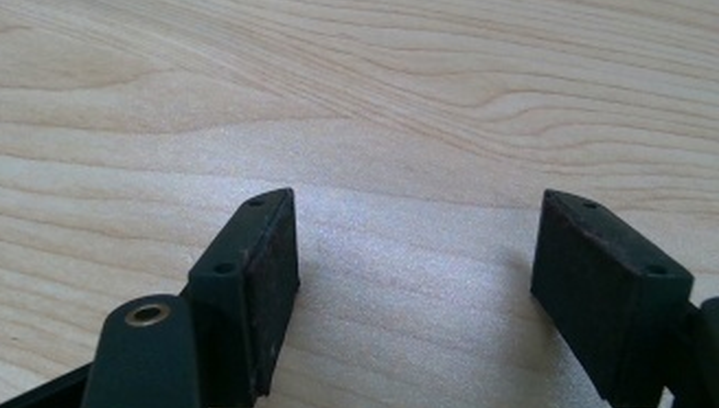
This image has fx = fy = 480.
camera-nearest of the spot at x=99, y=382 and the spot at x=542, y=154: the spot at x=99, y=382
Euclidean the spot at x=628, y=150–the spot at x=110, y=174: 138 millimetres
measured distance the spot at x=373, y=82 to the spot at x=628, y=273: 93 millimetres
nearer of the spot at x=628, y=273 and the spot at x=628, y=150: the spot at x=628, y=273
3D dist the spot at x=542, y=154 to the spot at x=99, y=382: 112 millimetres
estimated depth of the spot at x=691, y=123: 131 millimetres
camera depth of the spot at x=373, y=82: 140 millimetres
